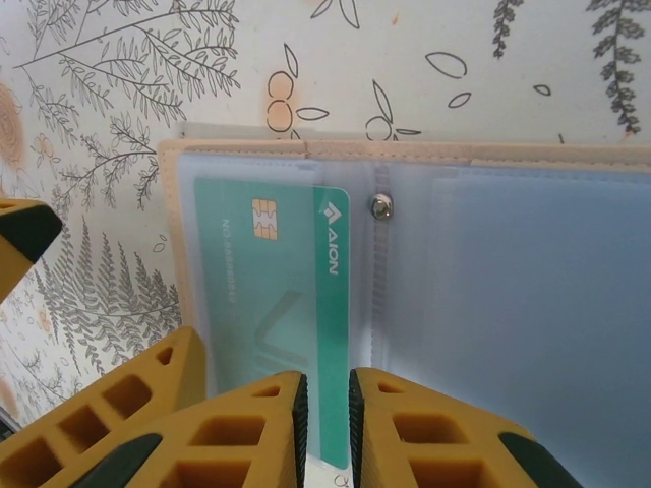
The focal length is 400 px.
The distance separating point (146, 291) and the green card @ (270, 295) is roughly 9.8 centimeters.
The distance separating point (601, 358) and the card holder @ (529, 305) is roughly 1.7 centimeters.
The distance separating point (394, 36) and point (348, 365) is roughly 8.0 centimeters.
